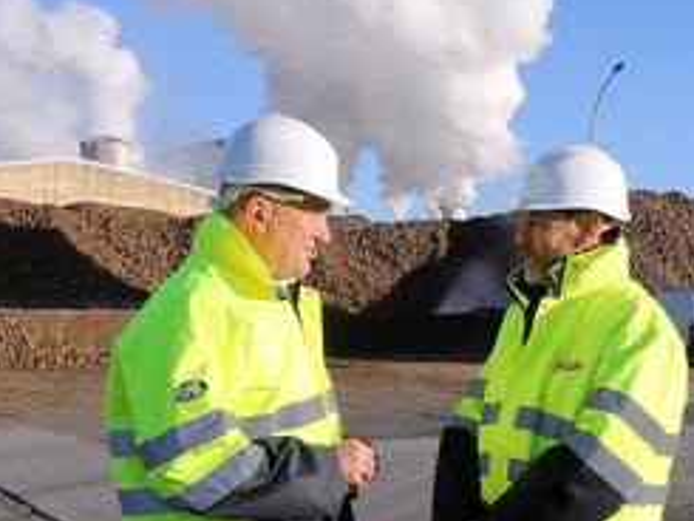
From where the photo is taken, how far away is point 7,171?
66145 mm

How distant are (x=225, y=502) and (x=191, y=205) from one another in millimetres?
69562

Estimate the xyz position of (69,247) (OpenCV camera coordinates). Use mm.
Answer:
(-9911, -491, 54625)

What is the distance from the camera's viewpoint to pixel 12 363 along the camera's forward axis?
3464cm

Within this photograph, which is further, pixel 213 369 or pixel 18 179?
pixel 18 179

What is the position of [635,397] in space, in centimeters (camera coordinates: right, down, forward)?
(71, 34, 364)

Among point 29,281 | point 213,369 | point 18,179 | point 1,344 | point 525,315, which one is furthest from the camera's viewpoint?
point 18,179

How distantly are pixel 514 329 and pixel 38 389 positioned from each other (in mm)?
24486

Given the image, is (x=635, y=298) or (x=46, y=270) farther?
(x=46, y=270)

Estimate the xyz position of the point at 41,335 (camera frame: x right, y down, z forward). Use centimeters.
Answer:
(-751, 182, 3775)

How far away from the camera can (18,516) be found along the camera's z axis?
11327 mm

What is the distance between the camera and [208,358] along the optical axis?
335 cm

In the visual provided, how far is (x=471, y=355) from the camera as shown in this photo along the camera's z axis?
49.1 meters

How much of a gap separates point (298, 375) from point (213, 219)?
17.7 inches

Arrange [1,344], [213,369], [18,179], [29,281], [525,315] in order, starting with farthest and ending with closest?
[18,179], [29,281], [1,344], [525,315], [213,369]

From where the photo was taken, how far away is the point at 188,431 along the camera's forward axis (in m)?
3.32

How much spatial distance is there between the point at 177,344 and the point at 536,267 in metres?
1.20

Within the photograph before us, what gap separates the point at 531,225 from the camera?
4.16 metres

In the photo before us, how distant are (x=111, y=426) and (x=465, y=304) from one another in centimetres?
5416

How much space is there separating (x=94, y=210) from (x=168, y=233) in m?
2.98

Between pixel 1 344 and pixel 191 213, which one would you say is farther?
pixel 191 213

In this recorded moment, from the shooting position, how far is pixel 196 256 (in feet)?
11.7

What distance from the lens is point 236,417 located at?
3.38m
